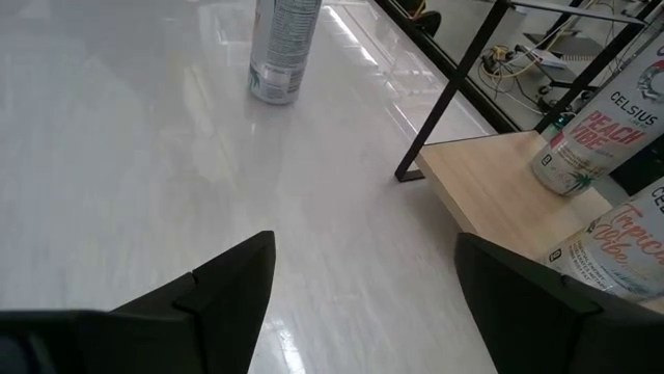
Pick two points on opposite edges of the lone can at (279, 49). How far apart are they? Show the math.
Physical size ≈ 5.9 cm
Edges: (251, 46), (308, 53)
Size in pixels = √((308 - 251)² + (53 - 46)²) = 57 px
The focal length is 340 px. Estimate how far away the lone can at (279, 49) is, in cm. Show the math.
Depth = focal length · physical size / size in pixels = 340 · 5.9 / 57 = 35.2 cm
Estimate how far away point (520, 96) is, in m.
2.70
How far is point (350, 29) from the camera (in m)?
0.56
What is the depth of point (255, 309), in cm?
8.8
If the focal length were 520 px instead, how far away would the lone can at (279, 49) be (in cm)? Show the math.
Depth = focal length · physical size / size in pixels = 520 · 5.9 / 57 = 53.8 cm
